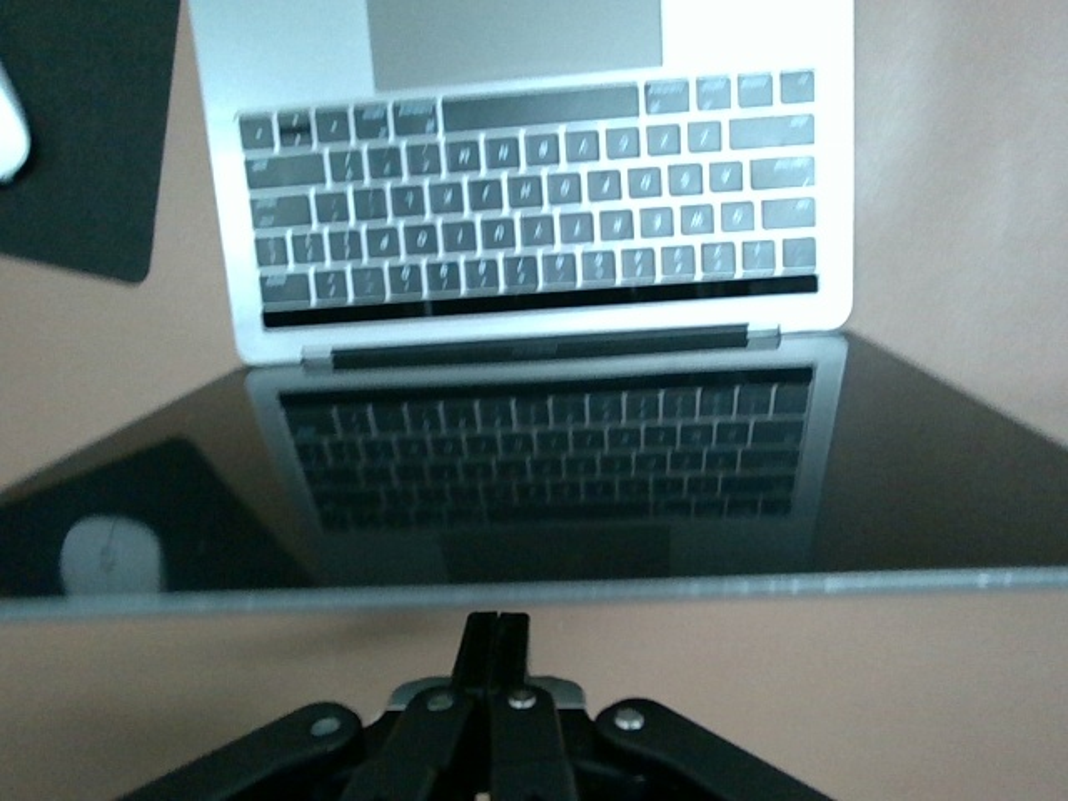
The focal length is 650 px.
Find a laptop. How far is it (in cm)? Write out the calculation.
Pixel: (461, 176)
Edges: (216, 182), (851, 182)
Size in the image = 851 - 216 = 635 px
Actual size ≈ 30.1 cm
Distance = focal length · actual size / size in the image = 650 · 30.1 / 635 = 30.8 cm
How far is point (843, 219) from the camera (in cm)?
29.7
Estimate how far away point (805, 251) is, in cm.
30.0
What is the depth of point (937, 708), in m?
0.335
